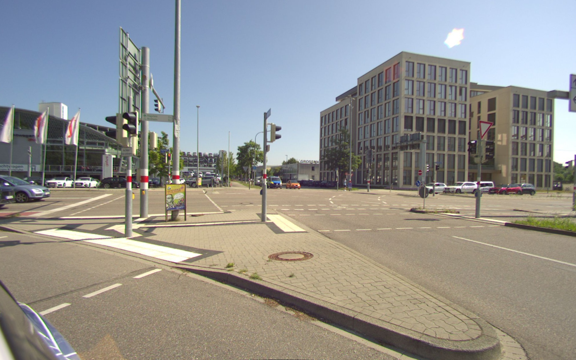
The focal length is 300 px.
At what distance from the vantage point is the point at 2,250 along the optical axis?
21.4 ft

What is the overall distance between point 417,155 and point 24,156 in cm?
6964

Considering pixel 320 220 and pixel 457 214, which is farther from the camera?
pixel 457 214

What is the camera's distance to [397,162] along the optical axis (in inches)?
2341

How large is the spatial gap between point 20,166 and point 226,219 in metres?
52.9

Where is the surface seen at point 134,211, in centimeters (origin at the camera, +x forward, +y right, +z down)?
(1370, -680, 145)

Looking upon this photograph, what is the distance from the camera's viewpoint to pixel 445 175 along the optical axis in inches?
2442

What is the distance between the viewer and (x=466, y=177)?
6353 centimetres

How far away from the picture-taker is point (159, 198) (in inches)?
812

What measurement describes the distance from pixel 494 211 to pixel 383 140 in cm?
4955

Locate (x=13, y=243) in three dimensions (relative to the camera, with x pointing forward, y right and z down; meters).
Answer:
(7.10, -6.40, 1.50)

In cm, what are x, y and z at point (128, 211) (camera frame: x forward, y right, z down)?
(1388, -717, 144)

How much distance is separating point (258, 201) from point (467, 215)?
11697mm

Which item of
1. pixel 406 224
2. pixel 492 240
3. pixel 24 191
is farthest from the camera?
pixel 24 191

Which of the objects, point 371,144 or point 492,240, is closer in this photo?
point 492,240

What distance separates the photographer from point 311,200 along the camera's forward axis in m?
21.0

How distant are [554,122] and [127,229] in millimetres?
93999

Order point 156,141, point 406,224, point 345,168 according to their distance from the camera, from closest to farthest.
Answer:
point 406,224 < point 156,141 < point 345,168

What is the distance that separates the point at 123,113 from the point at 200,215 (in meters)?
4.66

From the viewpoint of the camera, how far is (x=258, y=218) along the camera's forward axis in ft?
35.8

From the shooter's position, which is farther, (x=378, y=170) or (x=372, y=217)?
(x=378, y=170)

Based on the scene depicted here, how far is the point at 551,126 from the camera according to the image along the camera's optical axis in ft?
233

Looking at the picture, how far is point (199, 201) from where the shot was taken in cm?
1935
